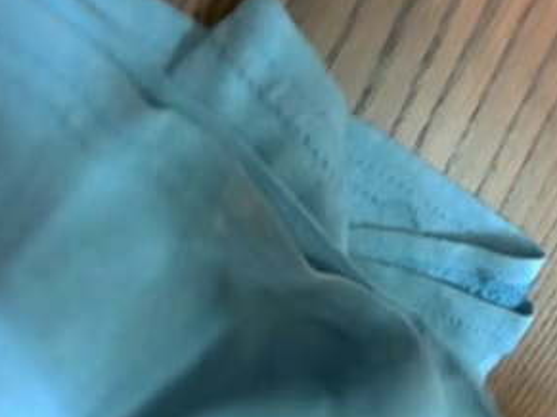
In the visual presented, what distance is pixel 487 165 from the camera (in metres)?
0.167

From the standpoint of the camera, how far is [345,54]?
149mm

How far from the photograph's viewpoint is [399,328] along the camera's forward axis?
165 millimetres

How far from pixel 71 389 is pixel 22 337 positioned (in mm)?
18

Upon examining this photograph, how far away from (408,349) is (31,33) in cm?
11.7

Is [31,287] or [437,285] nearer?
[31,287]

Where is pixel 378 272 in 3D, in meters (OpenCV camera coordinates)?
(0.027, 0.018, 0.167)

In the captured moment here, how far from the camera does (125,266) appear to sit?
0.497 feet

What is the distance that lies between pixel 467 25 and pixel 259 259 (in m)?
0.078

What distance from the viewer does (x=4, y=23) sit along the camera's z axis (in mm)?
133

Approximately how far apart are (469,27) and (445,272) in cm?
6.7

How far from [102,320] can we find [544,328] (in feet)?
0.437

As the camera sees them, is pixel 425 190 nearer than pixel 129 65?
No

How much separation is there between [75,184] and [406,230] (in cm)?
8.4

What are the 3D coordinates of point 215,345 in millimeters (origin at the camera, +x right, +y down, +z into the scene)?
(-16, 35, 162)

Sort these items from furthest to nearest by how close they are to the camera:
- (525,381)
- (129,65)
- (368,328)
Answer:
(525,381), (368,328), (129,65)

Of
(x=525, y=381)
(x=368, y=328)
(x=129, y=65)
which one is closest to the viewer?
(x=129, y=65)

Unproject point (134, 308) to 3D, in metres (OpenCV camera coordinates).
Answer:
(-0.034, 0.025, 0.155)

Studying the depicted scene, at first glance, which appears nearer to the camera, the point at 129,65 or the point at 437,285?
the point at 129,65

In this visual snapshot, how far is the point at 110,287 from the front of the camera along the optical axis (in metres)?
0.152

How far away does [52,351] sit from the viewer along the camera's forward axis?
0.155m

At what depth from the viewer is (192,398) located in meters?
0.164

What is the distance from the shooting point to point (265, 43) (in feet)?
0.466
